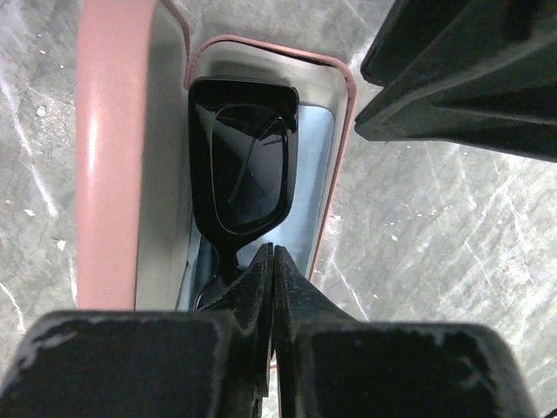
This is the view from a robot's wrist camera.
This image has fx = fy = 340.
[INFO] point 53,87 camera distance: 0.139 metres
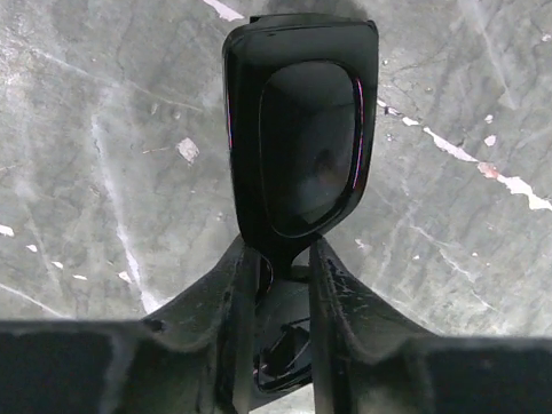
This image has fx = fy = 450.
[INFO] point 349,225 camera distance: 0.167 metres
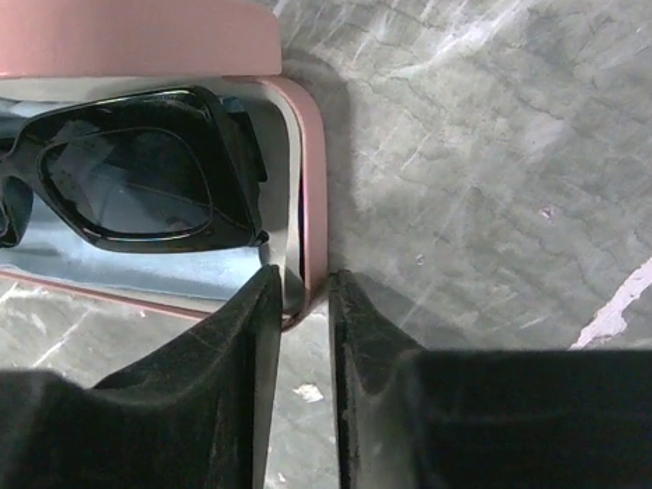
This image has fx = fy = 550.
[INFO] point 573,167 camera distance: 0.121 metres
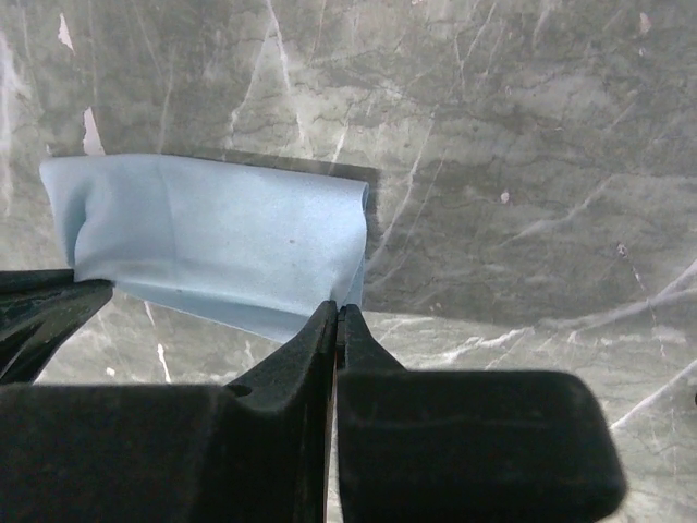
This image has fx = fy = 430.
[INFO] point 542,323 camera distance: 0.135 metres
